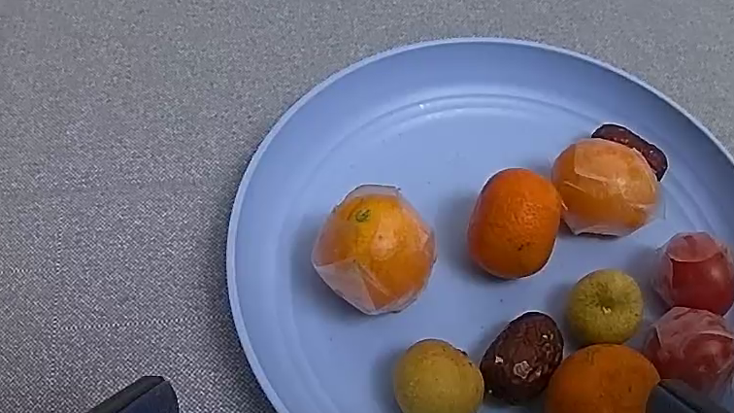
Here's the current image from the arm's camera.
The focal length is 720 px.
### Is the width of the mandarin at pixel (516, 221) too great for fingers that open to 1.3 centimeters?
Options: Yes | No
Yes

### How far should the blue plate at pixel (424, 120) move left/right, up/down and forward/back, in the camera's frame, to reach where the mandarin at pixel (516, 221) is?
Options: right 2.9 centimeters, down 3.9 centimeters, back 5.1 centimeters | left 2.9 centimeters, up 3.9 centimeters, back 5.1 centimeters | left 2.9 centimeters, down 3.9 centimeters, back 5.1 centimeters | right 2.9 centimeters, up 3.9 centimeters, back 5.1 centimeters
right 2.9 centimeters, down 3.9 centimeters, back 5.1 centimeters

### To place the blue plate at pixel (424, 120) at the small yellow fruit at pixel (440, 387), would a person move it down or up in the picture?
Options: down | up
down

